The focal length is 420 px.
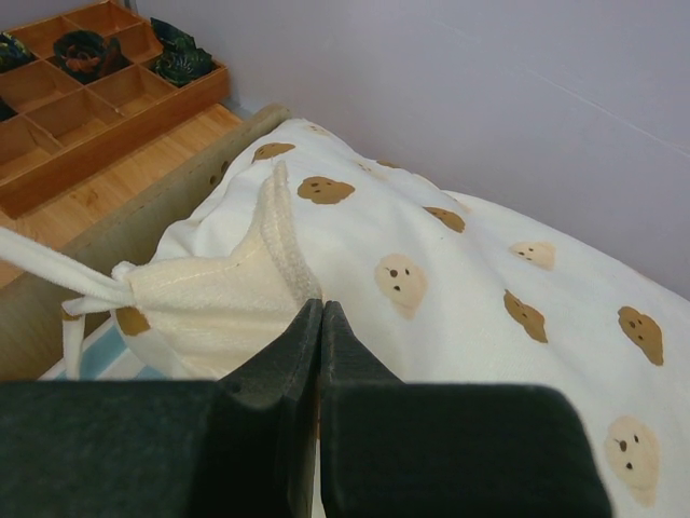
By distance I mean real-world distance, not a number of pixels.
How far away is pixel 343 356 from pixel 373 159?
49.5cm

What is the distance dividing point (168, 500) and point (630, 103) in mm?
425

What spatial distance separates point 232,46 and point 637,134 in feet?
1.705

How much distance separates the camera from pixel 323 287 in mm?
215

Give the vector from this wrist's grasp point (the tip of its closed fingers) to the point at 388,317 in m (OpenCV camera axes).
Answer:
(0.031, 0.013, 0.073)

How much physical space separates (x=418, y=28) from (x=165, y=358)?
1.280 ft

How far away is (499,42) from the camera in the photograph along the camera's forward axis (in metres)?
0.377

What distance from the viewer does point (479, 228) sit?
318mm

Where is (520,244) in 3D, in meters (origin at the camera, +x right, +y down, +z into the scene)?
(0.135, -0.009, 0.315)

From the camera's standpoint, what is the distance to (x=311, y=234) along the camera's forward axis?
0.743 ft

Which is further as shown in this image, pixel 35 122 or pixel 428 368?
pixel 35 122

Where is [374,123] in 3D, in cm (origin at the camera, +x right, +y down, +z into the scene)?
(4.1, -16.6, 52.5)

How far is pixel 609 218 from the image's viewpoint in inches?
16.10

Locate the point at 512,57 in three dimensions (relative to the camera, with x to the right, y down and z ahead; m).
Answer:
(0.155, -0.180, 0.378)

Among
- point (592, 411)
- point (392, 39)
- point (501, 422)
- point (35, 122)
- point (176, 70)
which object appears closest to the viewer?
point (501, 422)

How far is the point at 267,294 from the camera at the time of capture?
171 millimetres

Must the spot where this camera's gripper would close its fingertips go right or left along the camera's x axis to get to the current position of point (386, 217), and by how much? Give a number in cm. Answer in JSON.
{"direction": "right", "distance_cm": 3.3}

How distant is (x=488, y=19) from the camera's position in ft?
1.220

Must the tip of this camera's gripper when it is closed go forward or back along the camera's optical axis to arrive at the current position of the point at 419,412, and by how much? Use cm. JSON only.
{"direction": "back", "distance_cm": 11.7}

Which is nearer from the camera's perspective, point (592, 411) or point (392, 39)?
point (592, 411)

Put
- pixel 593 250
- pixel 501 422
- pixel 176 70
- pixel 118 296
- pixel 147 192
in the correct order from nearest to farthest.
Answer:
pixel 501 422 → pixel 118 296 → pixel 593 250 → pixel 147 192 → pixel 176 70

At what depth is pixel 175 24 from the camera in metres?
0.652

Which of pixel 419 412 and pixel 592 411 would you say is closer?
pixel 419 412

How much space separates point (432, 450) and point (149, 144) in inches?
24.72

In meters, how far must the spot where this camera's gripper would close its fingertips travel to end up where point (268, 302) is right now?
0.031

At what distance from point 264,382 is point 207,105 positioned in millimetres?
636

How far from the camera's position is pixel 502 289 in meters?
0.253
